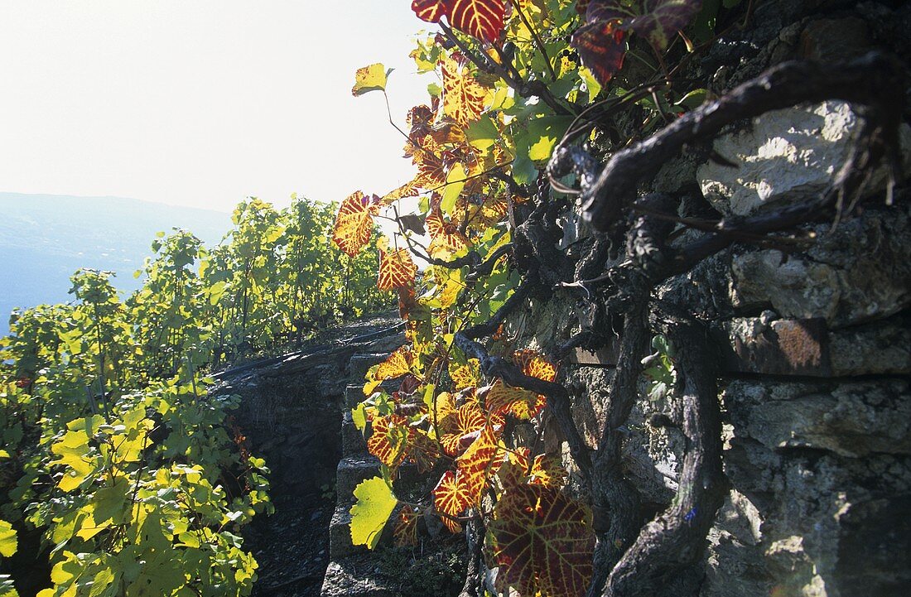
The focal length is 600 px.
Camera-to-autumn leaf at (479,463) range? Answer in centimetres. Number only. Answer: 88.0
